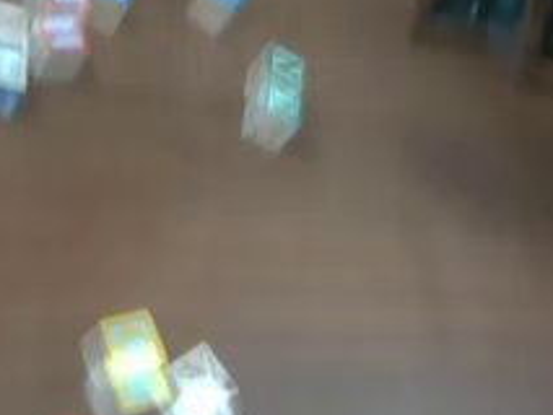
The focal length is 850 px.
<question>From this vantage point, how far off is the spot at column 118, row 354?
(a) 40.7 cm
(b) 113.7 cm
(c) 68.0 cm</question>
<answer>a</answer>
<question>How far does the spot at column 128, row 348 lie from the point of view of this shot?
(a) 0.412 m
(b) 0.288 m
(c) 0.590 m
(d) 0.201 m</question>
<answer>a</answer>
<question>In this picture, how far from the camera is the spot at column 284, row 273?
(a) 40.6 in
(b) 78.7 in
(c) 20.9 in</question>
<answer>c</answer>
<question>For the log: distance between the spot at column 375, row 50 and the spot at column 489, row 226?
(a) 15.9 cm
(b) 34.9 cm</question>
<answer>a</answer>
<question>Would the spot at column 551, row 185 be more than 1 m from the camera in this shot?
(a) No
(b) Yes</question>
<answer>a</answer>
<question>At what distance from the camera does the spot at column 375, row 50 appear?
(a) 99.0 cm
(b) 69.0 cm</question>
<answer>b</answer>
